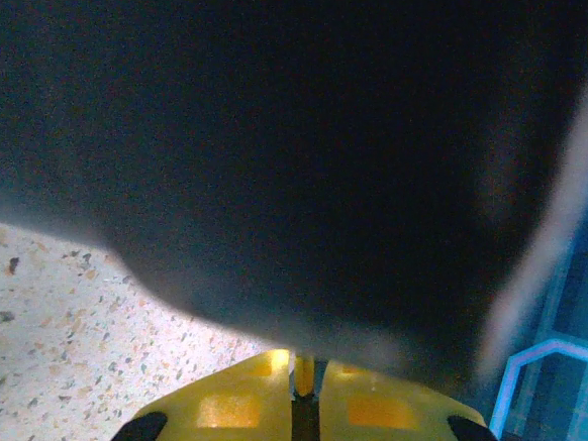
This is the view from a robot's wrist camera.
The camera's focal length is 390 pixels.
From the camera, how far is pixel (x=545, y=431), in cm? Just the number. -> 55
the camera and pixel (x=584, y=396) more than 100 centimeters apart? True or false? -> False.
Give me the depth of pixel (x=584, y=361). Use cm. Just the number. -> 55
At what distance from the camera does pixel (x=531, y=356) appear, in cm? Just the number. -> 58
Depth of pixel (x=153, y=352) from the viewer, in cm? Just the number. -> 13
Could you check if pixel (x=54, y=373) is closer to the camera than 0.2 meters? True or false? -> True.
